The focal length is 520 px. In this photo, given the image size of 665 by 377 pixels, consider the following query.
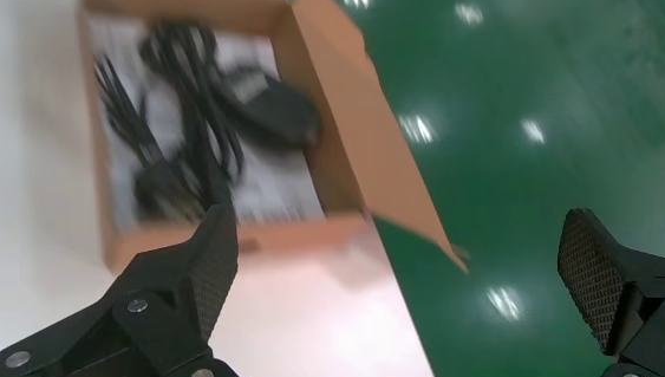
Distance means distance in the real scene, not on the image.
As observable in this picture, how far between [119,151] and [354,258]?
19.1 centimetres

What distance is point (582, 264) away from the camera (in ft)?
0.43

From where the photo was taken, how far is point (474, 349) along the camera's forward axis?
0.47 metres

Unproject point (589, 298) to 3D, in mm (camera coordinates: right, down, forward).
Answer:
(67, 28, 128)

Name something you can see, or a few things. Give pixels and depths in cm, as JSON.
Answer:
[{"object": "box", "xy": [282, 235], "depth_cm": 35.3}]

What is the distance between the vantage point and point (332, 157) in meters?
0.41

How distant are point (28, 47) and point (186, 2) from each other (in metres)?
0.12

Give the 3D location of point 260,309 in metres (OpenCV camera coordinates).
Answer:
(-0.050, 0.084, 0.365)

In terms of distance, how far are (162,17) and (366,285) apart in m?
0.28

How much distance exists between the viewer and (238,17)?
467 mm

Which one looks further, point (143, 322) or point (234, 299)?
point (234, 299)

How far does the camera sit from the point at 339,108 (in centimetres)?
43.4

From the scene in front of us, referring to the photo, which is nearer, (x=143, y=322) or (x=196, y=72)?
(x=143, y=322)

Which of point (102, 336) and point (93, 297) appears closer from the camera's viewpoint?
point (102, 336)

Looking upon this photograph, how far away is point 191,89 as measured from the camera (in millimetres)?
424

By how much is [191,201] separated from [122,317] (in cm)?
28.4

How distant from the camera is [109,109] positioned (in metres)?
0.39

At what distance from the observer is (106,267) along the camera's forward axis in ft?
1.12
